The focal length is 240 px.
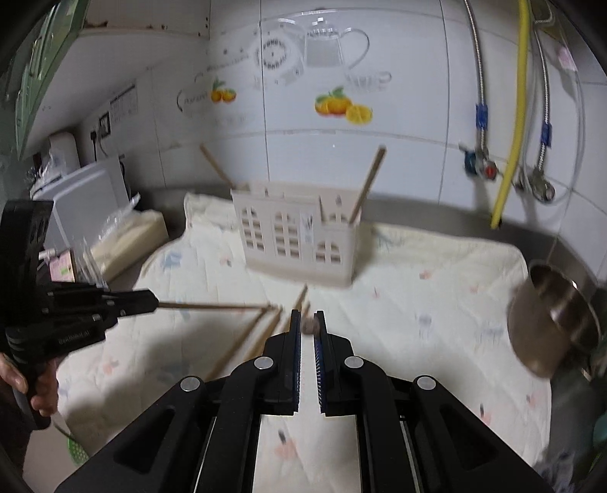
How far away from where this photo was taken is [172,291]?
360 mm

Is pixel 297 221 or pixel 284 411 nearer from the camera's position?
pixel 284 411

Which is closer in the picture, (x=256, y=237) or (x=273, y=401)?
(x=273, y=401)

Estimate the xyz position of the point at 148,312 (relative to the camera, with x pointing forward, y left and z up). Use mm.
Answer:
(178, 143, -59)

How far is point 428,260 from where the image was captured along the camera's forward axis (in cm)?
38.2

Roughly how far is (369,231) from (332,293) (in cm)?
13.6

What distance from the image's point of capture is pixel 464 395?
18.0 cm

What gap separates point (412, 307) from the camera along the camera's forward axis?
31.3 cm

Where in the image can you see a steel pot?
(554,327)

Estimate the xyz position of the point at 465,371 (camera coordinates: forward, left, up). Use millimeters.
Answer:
(207, -199, -150)

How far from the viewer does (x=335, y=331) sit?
288 mm

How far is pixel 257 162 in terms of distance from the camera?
0.453m

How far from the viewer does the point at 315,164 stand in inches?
16.49

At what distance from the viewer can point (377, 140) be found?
36.1cm

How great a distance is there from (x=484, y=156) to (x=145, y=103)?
76.8 cm

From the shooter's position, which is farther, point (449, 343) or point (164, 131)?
point (164, 131)

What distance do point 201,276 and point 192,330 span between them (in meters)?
0.124

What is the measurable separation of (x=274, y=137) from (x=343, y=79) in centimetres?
17.0
